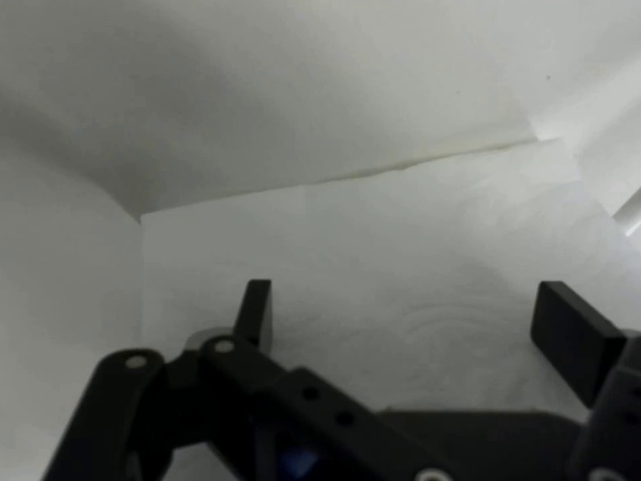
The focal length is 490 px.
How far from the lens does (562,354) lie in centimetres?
14.4

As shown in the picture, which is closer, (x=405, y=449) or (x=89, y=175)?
(x=405, y=449)

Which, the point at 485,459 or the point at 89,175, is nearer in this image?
the point at 485,459

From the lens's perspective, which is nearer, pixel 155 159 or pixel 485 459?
pixel 485 459

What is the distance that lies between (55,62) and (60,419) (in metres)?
0.22

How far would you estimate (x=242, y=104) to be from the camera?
0.20 meters

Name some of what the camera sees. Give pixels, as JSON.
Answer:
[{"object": "white napkin", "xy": [346, 248]}]

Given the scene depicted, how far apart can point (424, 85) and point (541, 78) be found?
4.9 cm

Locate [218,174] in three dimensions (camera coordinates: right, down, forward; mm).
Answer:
(-45, -29, 213)

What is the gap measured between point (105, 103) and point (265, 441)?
0.498 ft

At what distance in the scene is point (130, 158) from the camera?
204 millimetres

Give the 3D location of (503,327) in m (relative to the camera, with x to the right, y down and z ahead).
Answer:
(0.060, 0.029, 0.163)

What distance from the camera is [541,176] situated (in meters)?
0.21

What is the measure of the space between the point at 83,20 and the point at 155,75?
1.15 inches

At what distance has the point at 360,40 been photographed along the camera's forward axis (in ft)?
0.61

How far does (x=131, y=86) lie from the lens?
0.19 meters

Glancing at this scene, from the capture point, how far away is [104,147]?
0.655ft

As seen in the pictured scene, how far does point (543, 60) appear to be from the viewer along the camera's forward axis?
0.20 metres
